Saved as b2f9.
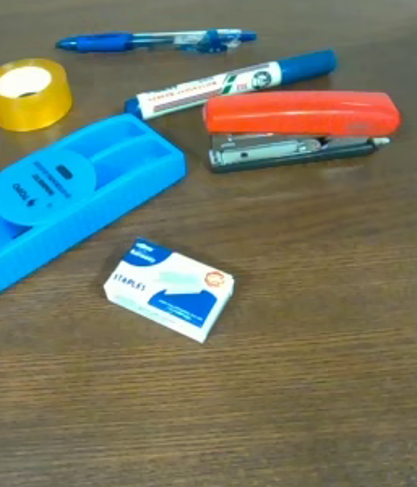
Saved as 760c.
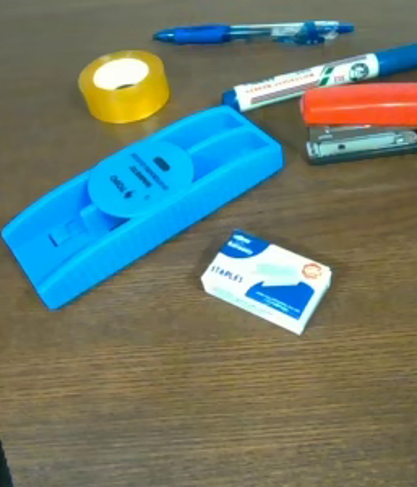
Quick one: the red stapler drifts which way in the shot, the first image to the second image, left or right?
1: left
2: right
2: right
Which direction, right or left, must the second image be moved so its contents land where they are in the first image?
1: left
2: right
1: left
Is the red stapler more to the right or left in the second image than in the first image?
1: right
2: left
1: right
